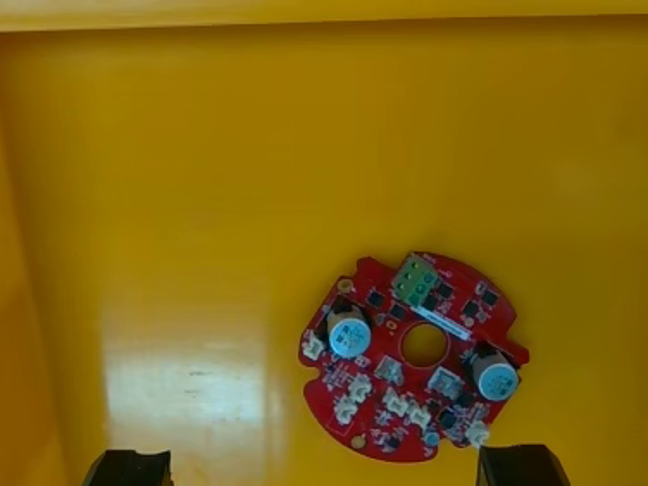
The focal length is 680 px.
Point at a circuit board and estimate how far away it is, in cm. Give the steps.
Position in the image: (412, 355)
Endpoints: (357, 452), (462, 264)
Apparent size = √((462 − 357)² + (452 − 264)²) = 215 px
Actual size ≈ 9.0 cm
Distance from the camera = focal length × actual size ÷ apparent size = 680 × 9.0 ÷ 215 = 28.5 cm
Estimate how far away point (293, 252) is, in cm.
27.0
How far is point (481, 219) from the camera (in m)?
0.27
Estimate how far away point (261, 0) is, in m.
0.18
